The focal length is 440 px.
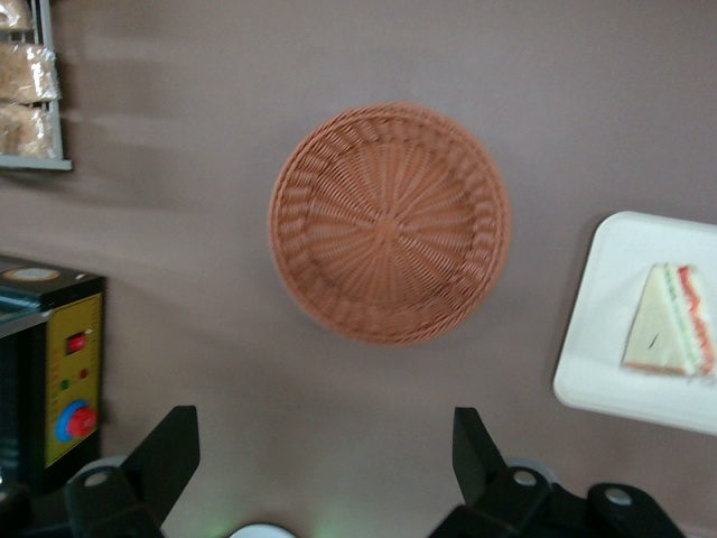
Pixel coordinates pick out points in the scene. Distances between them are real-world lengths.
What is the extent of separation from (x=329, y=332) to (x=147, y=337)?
28.4 centimetres

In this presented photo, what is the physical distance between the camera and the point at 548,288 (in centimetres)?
57.3

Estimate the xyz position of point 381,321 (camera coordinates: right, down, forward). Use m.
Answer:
(0.026, 0.061, 0.576)

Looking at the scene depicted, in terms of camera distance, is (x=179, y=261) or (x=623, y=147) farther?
(x=179, y=261)

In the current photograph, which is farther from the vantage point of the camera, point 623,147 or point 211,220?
point 211,220

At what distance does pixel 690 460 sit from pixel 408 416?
0.390 m

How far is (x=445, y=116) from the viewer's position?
492 mm

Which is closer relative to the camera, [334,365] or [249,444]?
[334,365]

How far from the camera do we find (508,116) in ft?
1.758

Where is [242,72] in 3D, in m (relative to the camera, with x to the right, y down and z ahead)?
(-0.155, -0.264, 0.563)

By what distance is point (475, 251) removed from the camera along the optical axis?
1.795 ft

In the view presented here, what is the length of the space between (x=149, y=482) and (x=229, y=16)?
593 millimetres

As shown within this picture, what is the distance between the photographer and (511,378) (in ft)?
1.981

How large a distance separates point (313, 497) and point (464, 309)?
0.396 meters

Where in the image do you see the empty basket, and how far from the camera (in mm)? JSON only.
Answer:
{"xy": [389, 222], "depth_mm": 563}

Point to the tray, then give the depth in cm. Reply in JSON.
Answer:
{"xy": [601, 359], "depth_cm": 58.1}

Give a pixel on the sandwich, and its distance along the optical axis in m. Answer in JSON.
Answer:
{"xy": [669, 335], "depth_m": 0.564}

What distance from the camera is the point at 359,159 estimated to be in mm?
554

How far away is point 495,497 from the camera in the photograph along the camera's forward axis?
0.321 feet

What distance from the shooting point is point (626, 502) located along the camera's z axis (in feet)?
0.304
